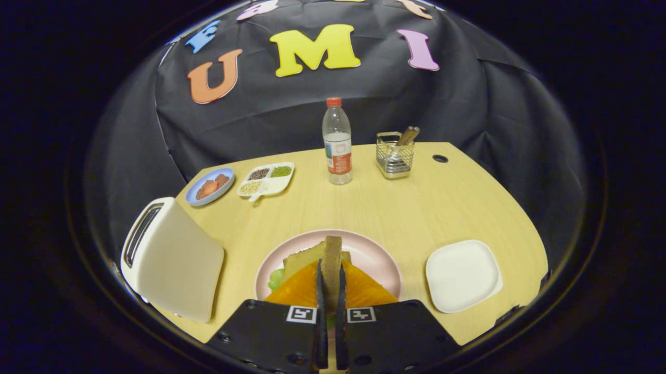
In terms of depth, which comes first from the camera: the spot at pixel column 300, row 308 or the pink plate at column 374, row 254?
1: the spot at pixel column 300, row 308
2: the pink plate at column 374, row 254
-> 1: the spot at pixel column 300, row 308
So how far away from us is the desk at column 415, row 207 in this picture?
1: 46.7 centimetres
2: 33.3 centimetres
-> 2: 33.3 centimetres
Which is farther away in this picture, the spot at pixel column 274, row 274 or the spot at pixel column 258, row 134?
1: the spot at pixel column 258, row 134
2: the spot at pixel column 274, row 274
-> 1: the spot at pixel column 258, row 134
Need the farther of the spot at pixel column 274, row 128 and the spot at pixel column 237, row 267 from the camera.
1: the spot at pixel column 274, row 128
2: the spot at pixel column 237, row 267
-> 1: the spot at pixel column 274, row 128
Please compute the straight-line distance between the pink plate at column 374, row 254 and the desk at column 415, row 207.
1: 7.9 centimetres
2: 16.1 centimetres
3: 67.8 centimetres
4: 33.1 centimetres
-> 2: 16.1 centimetres
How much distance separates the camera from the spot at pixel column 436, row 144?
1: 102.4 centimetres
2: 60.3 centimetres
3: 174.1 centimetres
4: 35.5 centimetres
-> 2: 60.3 centimetres
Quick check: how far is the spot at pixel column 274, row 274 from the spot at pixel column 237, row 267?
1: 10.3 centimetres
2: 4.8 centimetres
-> 1: 10.3 centimetres
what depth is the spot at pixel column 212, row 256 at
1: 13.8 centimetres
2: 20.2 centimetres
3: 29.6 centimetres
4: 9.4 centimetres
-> 2: 20.2 centimetres
